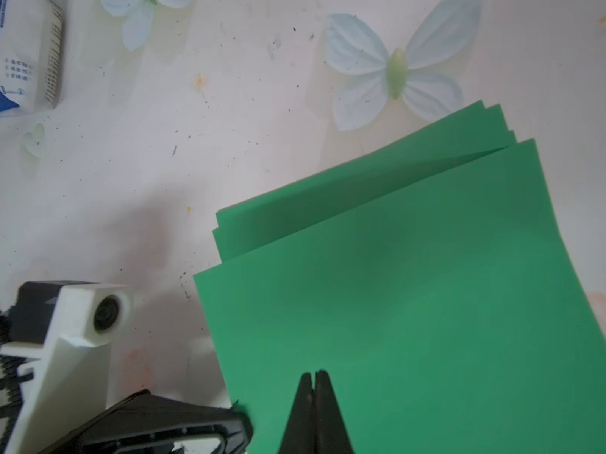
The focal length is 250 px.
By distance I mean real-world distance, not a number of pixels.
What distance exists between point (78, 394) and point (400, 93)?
0.893 feet

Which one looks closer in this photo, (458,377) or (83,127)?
(458,377)

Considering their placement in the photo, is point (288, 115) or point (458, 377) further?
point (288, 115)

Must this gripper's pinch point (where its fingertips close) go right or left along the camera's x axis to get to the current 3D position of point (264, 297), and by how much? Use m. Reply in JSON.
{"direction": "left", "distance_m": 0.027}

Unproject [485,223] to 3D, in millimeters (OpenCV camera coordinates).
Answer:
(108, -2, 146)

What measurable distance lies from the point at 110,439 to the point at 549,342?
24.3 cm

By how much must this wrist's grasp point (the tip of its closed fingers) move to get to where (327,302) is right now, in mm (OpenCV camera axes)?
(10, -14, 51)

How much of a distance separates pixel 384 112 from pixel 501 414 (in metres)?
0.19

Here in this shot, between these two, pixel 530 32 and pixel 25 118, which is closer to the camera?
pixel 530 32

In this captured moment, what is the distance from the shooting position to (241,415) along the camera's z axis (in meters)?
0.14

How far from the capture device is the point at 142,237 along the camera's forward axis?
242 mm

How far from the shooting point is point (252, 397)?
0.469 ft

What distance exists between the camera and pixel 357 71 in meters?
0.19

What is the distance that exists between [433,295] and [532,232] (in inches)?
2.69

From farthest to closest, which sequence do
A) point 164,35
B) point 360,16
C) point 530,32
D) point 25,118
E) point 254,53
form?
point 25,118, point 164,35, point 254,53, point 360,16, point 530,32

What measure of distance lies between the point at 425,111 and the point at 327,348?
6.31 inches

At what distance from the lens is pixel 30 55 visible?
0.26m

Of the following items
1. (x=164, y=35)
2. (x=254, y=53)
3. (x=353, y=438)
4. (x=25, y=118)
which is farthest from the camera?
(x=25, y=118)

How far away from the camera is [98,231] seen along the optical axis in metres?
0.26

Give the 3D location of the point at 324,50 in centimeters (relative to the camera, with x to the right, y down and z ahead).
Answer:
(1.7, -12.6, 20.1)

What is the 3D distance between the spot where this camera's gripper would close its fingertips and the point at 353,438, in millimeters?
75

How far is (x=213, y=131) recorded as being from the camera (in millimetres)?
226

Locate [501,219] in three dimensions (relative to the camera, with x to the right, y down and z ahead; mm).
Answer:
(117, -4, 145)

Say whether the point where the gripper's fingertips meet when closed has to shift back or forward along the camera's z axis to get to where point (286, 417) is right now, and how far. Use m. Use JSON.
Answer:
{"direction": "forward", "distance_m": 0.047}

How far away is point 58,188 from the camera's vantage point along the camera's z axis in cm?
27.8

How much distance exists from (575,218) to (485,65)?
0.349 feet

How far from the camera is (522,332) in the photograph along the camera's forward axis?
0.14m
